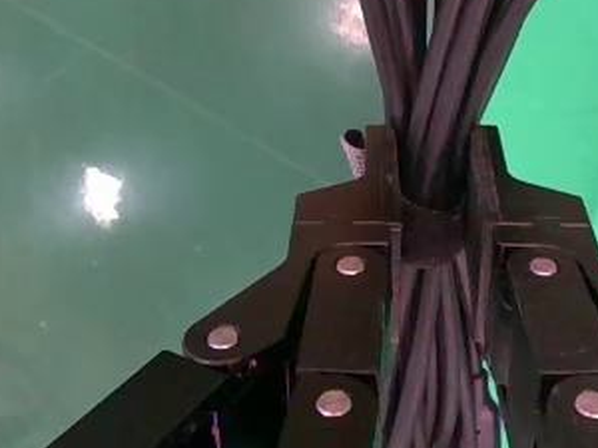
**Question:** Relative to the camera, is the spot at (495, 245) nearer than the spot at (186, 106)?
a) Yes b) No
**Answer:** a)

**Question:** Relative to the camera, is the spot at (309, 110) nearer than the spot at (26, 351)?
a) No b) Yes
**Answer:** b)

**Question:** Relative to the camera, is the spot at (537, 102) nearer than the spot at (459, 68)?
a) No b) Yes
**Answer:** a)

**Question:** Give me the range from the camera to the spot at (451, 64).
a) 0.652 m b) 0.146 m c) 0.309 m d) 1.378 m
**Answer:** b)

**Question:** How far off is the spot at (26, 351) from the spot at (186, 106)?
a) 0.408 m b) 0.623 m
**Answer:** a)

